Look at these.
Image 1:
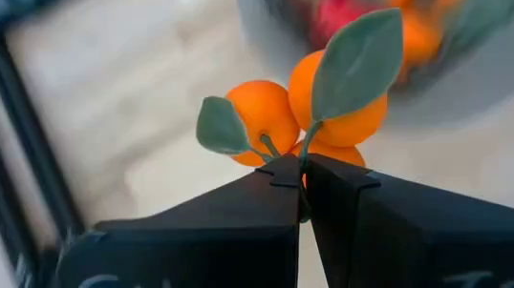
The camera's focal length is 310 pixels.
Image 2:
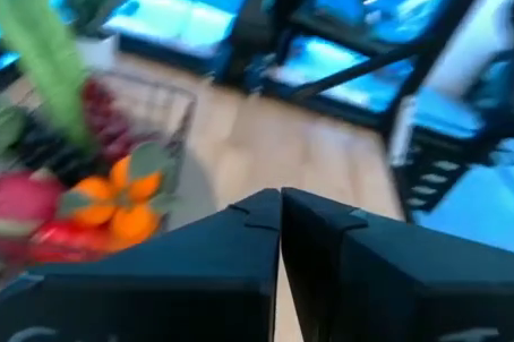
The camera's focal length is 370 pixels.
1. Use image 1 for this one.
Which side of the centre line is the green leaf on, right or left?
Right
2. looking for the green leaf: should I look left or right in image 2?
Left
